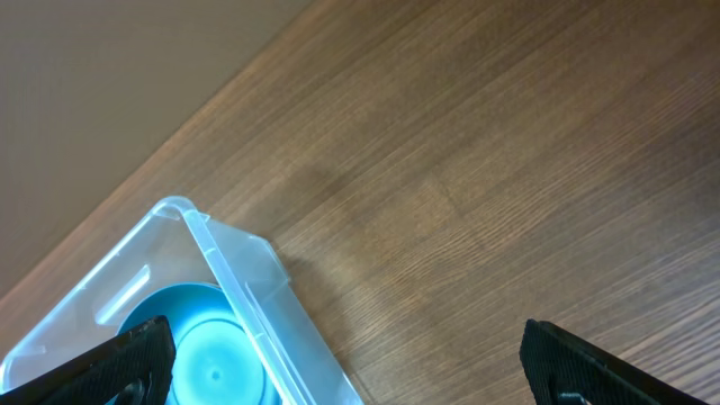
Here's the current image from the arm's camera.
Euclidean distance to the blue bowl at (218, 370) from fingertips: 34.9 cm
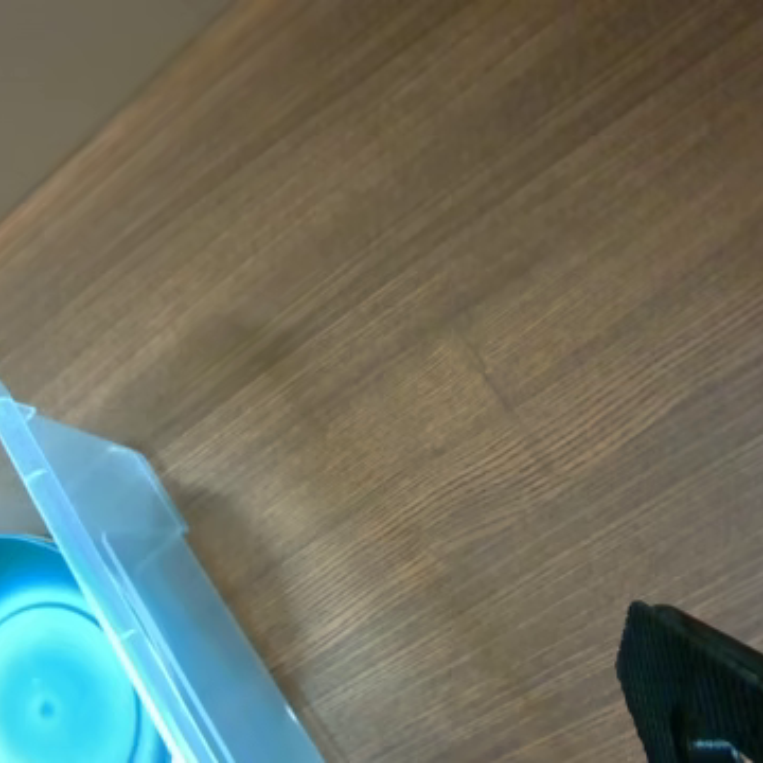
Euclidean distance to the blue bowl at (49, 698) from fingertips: 35.0 cm
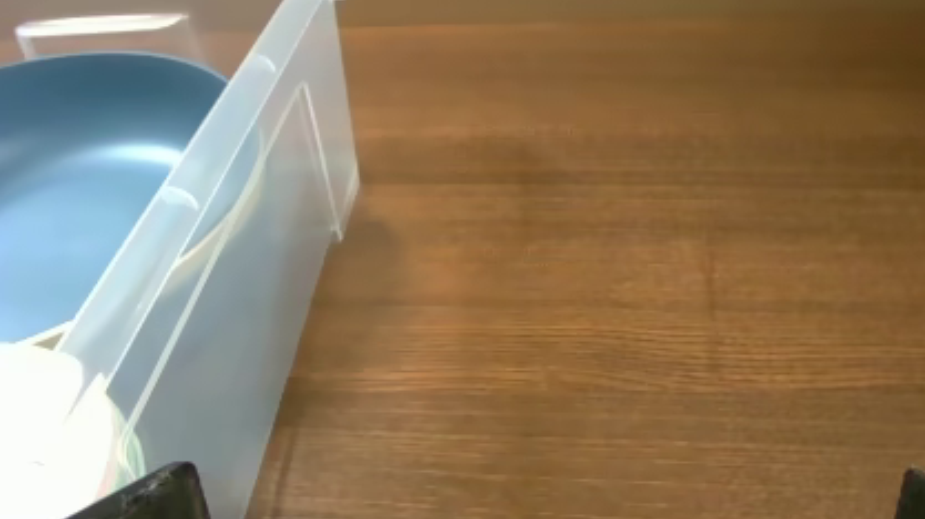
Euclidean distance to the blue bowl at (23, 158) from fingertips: 39.8 cm
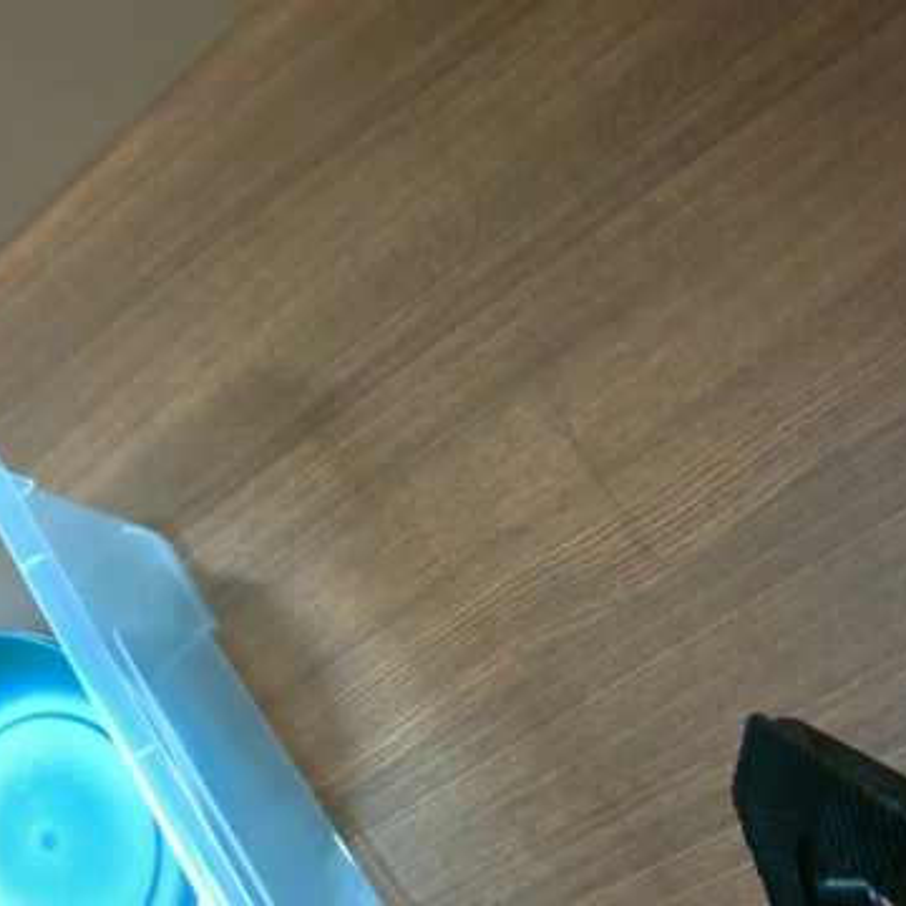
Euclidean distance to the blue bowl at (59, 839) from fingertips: 34.8 cm
